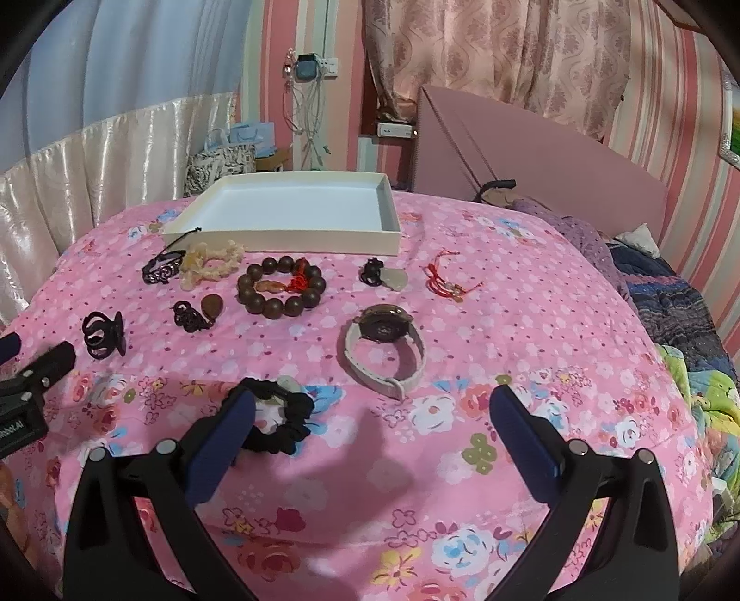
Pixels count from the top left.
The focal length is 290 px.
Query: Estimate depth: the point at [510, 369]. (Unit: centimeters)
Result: 23.0 centimeters
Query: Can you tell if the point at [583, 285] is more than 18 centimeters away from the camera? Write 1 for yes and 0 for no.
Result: 1
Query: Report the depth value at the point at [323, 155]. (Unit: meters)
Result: 1.125 meters
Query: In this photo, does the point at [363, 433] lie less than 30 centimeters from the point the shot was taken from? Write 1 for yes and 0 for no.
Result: 1
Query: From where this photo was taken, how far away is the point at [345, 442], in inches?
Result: 6.9 inches
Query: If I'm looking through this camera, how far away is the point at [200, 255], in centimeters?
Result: 28.9 centimeters
